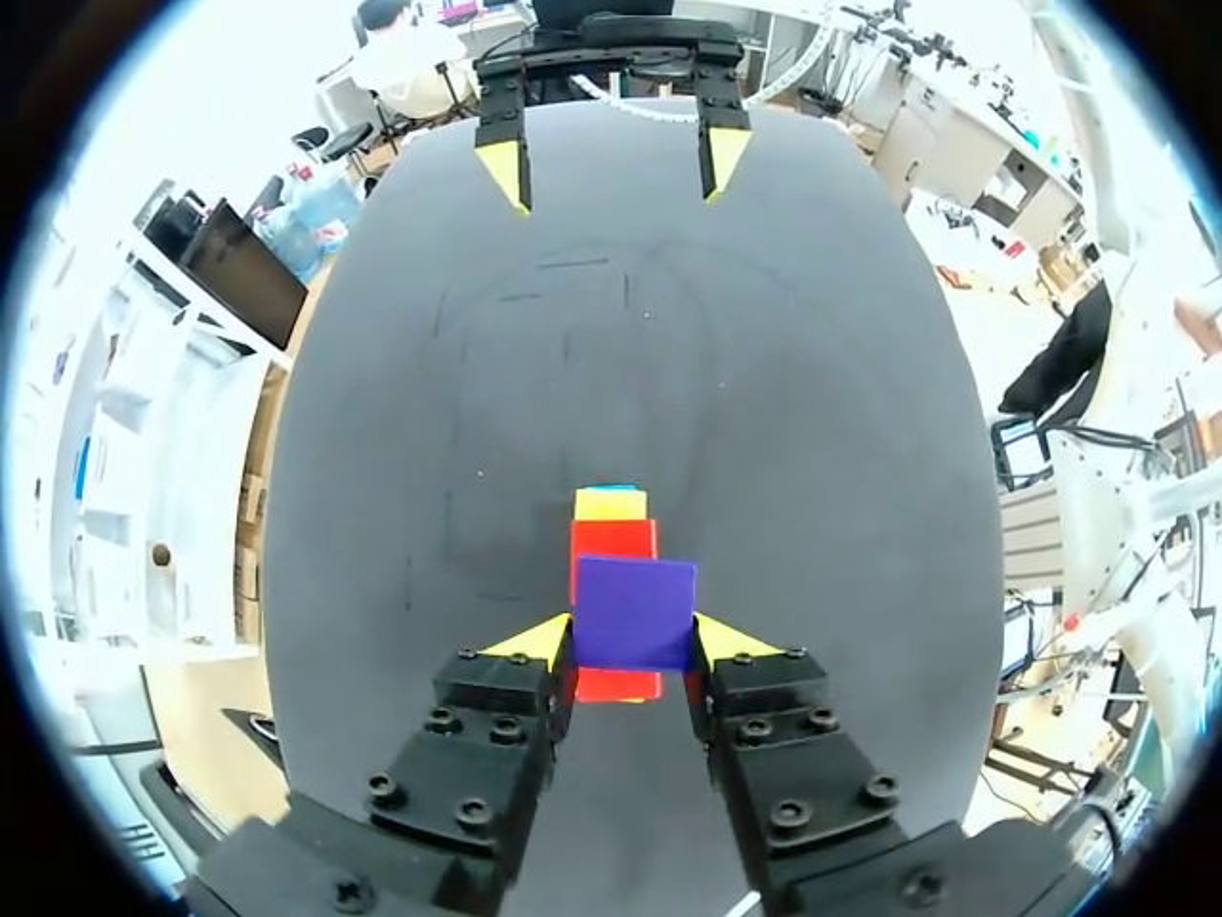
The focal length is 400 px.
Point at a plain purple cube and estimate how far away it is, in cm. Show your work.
Location: (634, 612)
Opposite edges: (575, 611), (692, 617)
Apparent size = sqrt((692 - 575)^2 + (617 - 611)^2) = 117 px
Physical size: about 2.9 cm
Depth = focal length * physical size / apparent size = 400 * 2.9 / 117 = 9.9 cm
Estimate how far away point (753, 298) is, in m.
0.301
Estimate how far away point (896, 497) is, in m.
0.259
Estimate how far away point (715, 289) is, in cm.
30.4
